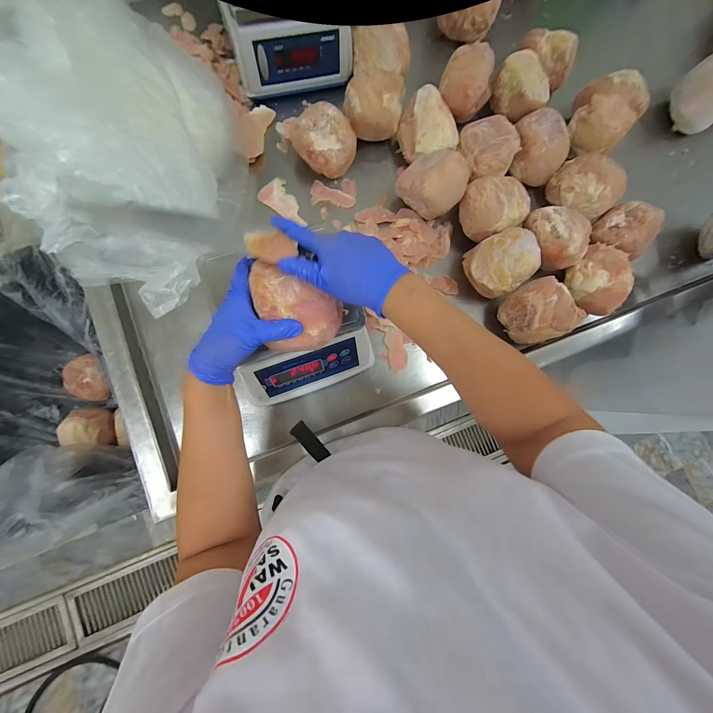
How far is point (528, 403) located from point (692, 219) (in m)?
0.87

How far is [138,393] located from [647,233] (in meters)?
0.97

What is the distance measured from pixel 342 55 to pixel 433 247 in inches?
16.83

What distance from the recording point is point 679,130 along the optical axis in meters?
0.80

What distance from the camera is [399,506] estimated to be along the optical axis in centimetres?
25.2

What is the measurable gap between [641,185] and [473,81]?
0.57 meters

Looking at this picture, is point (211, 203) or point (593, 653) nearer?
point (593, 653)

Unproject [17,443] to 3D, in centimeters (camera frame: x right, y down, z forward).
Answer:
(-71.9, 18.4, 64.3)

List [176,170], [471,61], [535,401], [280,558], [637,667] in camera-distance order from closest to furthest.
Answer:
[637,667], [280,558], [535,401], [176,170], [471,61]

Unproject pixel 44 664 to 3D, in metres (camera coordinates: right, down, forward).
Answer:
(-1.156, 1.139, 1.123)

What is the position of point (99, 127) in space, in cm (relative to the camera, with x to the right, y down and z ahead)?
(-32.9, -29.3, 38.9)

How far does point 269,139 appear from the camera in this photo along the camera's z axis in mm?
641

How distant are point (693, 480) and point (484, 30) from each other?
195.2 centimetres

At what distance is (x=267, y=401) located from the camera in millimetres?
515

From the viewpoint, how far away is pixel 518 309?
0.56 m

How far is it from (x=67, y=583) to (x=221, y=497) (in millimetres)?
1471

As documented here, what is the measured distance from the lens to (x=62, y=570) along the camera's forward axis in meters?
1.18

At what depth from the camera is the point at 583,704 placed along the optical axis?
129 millimetres

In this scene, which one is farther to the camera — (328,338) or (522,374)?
(328,338)

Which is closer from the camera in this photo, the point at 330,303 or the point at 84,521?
the point at 330,303

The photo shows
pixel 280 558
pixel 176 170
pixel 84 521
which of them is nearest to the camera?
pixel 280 558

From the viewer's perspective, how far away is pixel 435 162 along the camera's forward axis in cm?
55.5

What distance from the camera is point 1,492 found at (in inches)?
20.21
